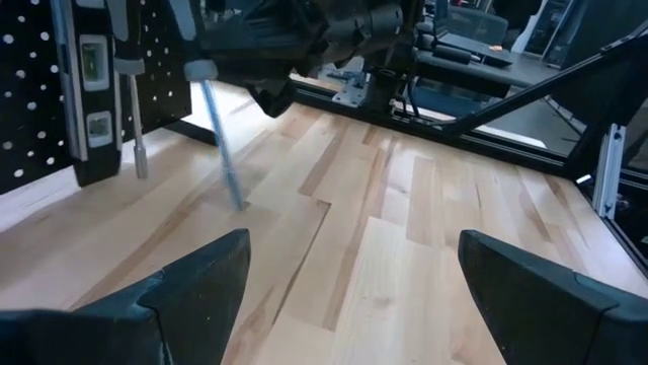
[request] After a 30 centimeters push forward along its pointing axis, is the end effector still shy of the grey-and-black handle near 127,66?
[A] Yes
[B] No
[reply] B
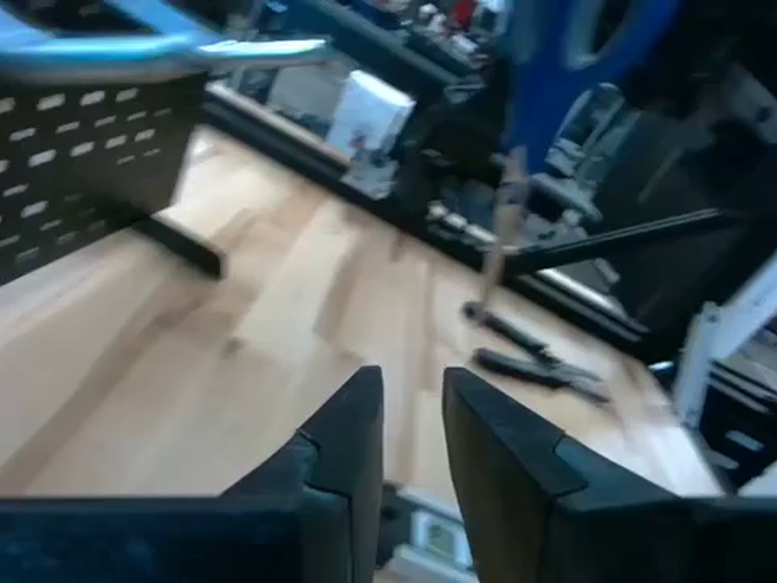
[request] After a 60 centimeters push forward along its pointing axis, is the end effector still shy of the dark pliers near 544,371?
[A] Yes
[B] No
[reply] B
